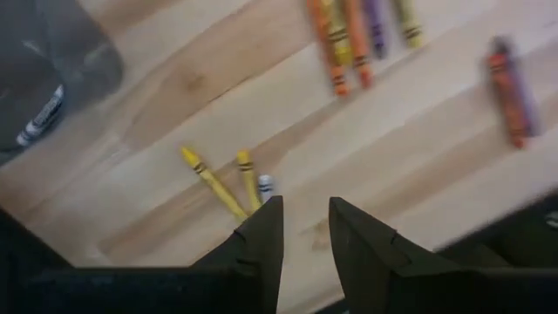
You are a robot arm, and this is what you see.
If a laser dot intended for the purple crayon at pixel [372, 21] fell on the yellow crayon at pixel [193, 160], would the dot be off to the left or right of where it should be?
[A] left
[B] right
Answer: [A] left
Would shifting the purple crayon at pixel [372, 21] to the right, in the camera's view, reduce its clearance from the yellow crayon at pixel [193, 160]?
[A] no
[B] yes
Answer: [A] no
